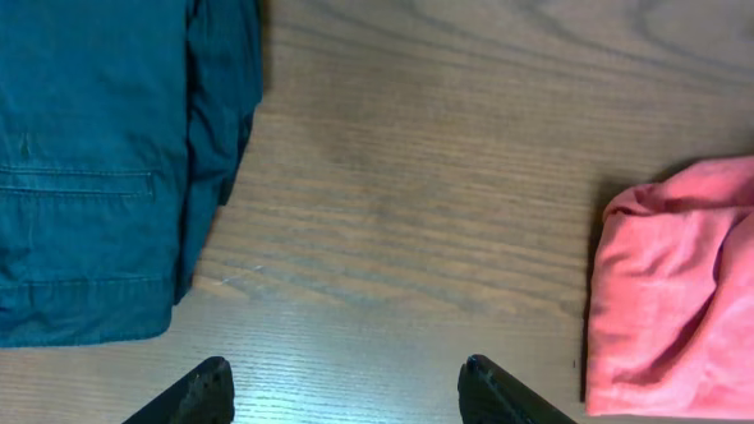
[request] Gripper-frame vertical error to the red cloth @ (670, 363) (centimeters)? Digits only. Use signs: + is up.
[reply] -15.3
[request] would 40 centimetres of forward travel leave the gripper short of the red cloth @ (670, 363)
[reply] No
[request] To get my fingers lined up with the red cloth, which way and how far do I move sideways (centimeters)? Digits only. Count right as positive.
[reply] 24.2
